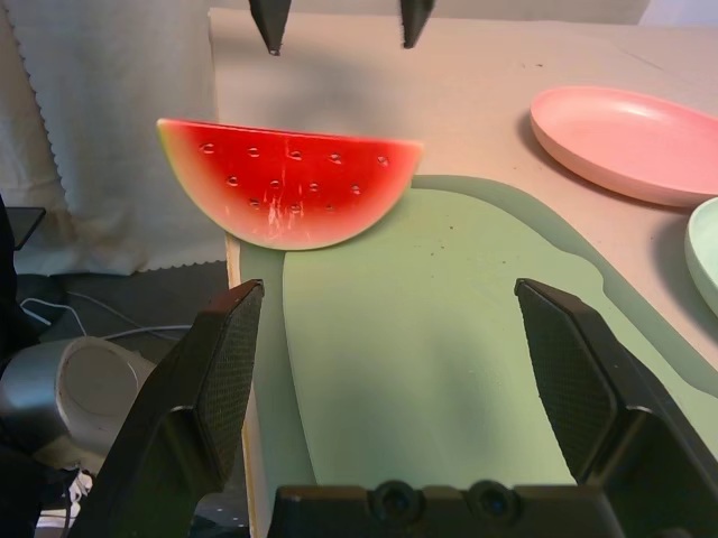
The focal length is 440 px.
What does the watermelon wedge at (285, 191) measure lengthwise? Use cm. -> 12.2
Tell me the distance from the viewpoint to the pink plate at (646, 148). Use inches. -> 15.1
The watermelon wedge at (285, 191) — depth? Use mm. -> 252
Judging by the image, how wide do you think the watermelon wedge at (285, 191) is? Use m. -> 0.065
